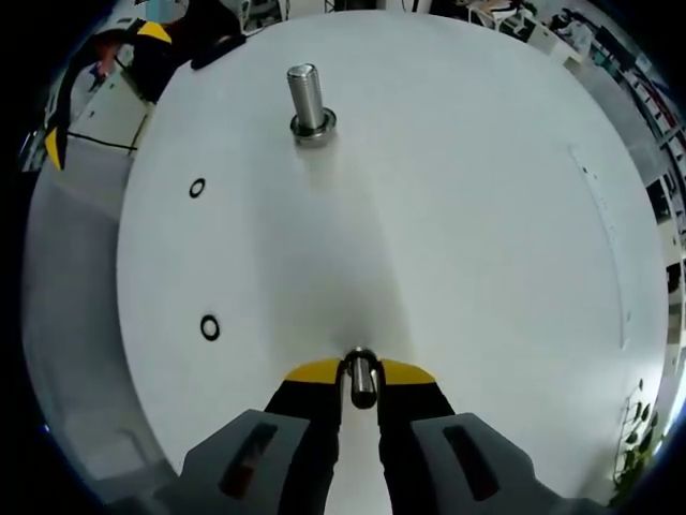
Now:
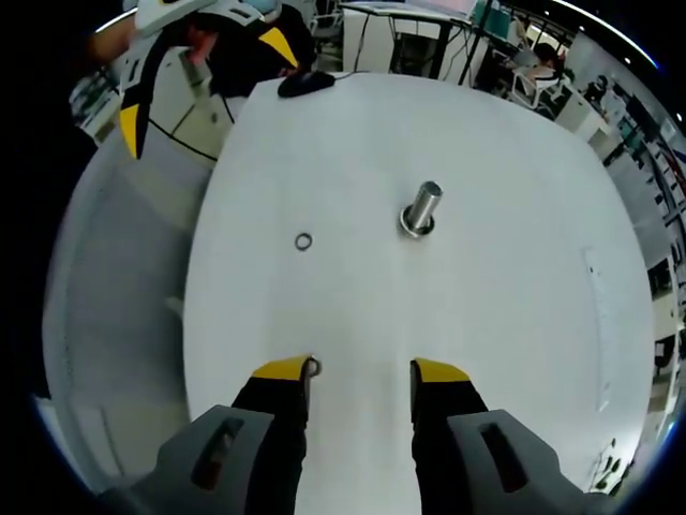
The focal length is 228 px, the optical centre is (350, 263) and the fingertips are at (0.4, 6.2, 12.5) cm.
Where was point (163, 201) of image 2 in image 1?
[106, 200]
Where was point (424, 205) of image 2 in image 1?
[304, 95]
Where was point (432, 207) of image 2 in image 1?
[316, 94]
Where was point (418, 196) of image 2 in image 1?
[291, 87]
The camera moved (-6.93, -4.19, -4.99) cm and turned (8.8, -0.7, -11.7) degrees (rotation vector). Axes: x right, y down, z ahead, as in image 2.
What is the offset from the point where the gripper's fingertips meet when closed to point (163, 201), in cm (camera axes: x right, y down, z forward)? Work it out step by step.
In image 1: (106, 200)
Lens distortion: too large to triangulate
Estimated depth ≈ 19.3 cm
Right of the camera ≈ -22.0 cm
Down from the camera ≈ -7.3 cm
Offset = (right, down, depth) - fingertips = (-22.0, -7.3, 19.3) - (0.4, 6.2, 12.5) = (-22.4, -13.5, 6.8) cm
Would the fingertips close on that exact spot? no
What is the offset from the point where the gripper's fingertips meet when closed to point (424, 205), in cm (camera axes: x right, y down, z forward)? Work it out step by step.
In image 1: (304, 95)
Lens distortion: too large to triangulate
Estimated depth ≈ 17.6 cm
Right of the camera ≈ 6.1 cm
Down from the camera ≈ -4.8 cm
Offset = (right, down, depth) - fingertips = (6.1, -4.8, 17.6) - (0.4, 6.2, 12.5) = (5.7, -11.0, 5.1) cm
Would the fingertips close on that exact spot? no
